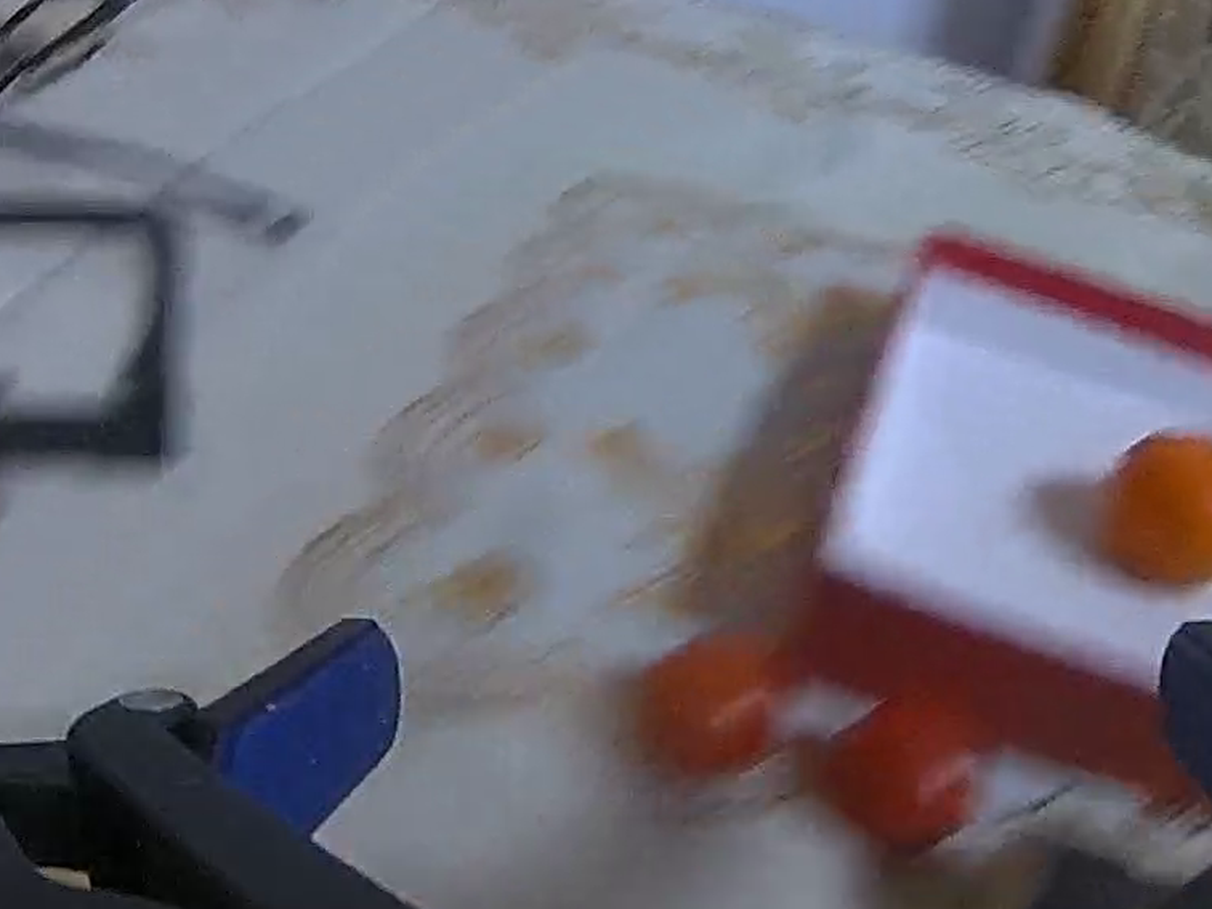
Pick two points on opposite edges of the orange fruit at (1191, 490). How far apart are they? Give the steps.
Physical span ≈ 4.0 cm
Endpoints: (1172, 589), (1203, 433)
Apparent span = sqrt((1203 - 1172)^2 + (589 - 433)^2) = 159 px
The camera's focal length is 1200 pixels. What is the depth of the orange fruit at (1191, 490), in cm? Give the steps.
Depth = focal length * physical span / apparent span = 1200 * 4.0 / 159 = 30.2 cm
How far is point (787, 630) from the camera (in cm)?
24.0
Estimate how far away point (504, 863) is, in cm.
18.0
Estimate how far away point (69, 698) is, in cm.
17.9
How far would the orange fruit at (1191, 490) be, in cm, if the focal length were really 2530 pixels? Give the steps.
Depth = focal length * physical span / apparent span = 2530 * 4.0 / 159 = 63.6 cm
